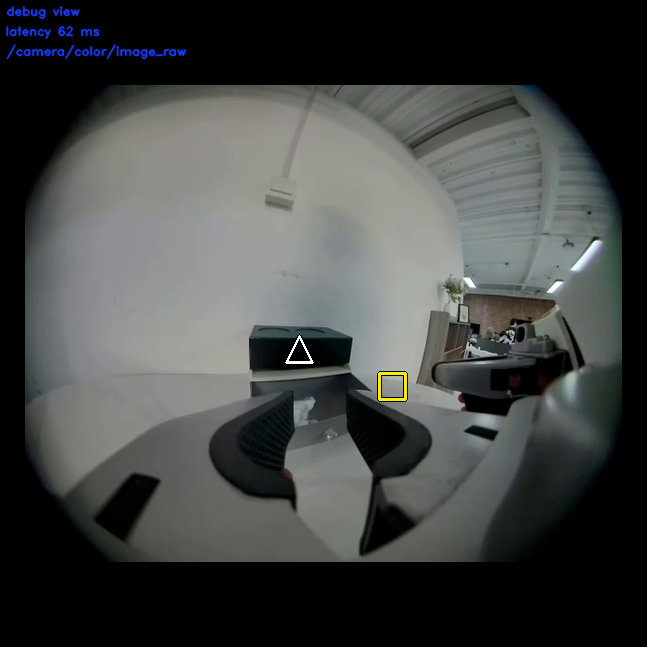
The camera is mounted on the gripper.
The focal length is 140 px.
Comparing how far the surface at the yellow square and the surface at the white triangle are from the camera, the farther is the surface at the yellow square.
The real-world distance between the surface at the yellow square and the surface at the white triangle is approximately 0.337 m.
